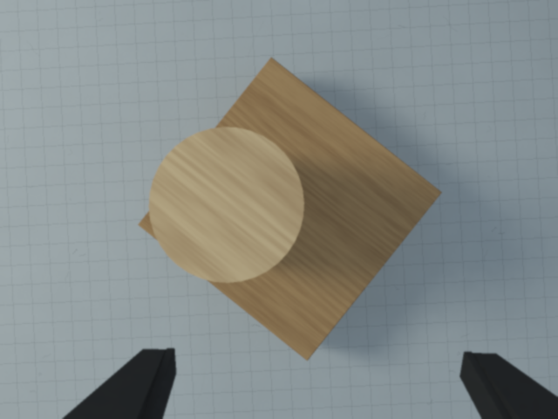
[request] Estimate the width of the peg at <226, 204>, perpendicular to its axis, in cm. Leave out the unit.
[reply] 4.8
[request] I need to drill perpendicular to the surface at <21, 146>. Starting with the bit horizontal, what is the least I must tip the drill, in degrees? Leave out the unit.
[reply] 90
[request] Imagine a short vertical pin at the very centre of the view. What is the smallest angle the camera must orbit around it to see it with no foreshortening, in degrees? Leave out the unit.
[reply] 89
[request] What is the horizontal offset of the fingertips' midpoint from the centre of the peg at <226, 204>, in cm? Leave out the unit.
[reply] 4.5
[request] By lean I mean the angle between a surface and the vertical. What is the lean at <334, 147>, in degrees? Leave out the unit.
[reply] 90
